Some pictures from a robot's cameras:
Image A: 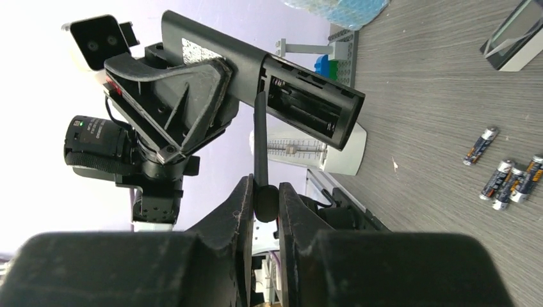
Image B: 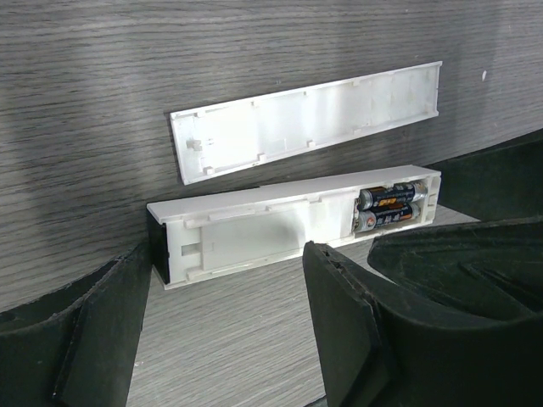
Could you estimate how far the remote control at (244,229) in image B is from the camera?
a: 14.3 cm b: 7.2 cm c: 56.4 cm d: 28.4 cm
a: 14.3 cm

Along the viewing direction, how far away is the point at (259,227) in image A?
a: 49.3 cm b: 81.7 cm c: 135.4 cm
a: 49.3 cm

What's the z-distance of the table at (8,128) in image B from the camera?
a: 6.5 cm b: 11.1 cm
b: 11.1 cm

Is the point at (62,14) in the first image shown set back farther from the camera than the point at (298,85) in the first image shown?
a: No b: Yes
b: Yes

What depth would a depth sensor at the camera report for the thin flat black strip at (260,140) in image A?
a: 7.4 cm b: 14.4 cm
b: 14.4 cm

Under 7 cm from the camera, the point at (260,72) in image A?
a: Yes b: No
b: No

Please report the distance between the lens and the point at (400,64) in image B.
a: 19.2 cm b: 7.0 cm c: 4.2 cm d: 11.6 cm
a: 19.2 cm

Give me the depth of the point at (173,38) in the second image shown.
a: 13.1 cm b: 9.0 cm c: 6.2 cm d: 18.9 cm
a: 13.1 cm

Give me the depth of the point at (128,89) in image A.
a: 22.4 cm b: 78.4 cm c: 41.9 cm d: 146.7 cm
a: 22.4 cm

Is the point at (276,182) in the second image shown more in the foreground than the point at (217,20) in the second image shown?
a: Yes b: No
b: No

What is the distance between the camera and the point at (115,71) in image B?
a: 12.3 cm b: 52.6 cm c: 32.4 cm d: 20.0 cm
a: 12.3 cm

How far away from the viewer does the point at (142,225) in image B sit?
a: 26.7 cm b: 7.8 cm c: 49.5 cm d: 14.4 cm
d: 14.4 cm

